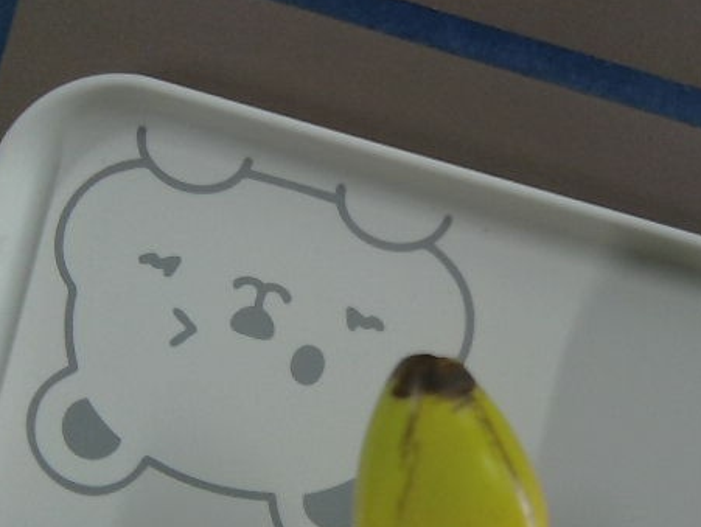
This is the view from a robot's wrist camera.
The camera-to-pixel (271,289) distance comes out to 7.6 inches.
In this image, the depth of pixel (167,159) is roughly 7.6 inches.
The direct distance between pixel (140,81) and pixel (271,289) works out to 2.4 inches.
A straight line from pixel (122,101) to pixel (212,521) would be 4.4 inches long.
